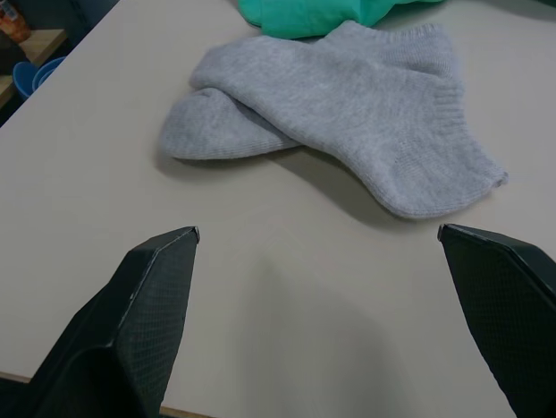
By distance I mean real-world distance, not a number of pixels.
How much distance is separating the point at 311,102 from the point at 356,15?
0.10 m

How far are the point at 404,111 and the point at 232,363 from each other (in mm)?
146

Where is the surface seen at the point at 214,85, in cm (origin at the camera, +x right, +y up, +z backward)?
(-3.6, 7.0, -20.0)

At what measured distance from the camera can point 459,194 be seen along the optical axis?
0.491ft

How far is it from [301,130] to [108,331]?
13.7cm

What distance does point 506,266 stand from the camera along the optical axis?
0.07 metres

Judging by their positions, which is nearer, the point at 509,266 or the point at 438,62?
the point at 509,266

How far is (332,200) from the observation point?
170mm

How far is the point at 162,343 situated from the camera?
7.1 centimetres

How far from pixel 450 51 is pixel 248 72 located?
12.3 centimetres

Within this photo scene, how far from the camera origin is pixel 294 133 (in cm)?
17.5

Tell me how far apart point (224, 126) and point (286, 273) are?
0.283 ft

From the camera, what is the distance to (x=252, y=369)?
12.9 centimetres

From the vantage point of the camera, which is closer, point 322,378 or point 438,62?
point 322,378

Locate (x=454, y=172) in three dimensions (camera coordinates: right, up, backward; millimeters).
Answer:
(80, 16, -157)

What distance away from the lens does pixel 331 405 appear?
0.12 metres

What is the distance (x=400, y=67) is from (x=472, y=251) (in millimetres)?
156

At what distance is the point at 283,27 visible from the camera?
265mm

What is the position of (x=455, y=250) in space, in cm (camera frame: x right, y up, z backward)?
(4.6, -1.1, -9.1)

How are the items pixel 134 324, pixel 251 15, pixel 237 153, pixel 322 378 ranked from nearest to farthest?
pixel 134 324 < pixel 322 378 < pixel 237 153 < pixel 251 15

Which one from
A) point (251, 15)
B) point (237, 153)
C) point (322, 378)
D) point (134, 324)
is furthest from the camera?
point (251, 15)

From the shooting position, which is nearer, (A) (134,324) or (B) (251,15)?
(A) (134,324)

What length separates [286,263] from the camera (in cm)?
15.3
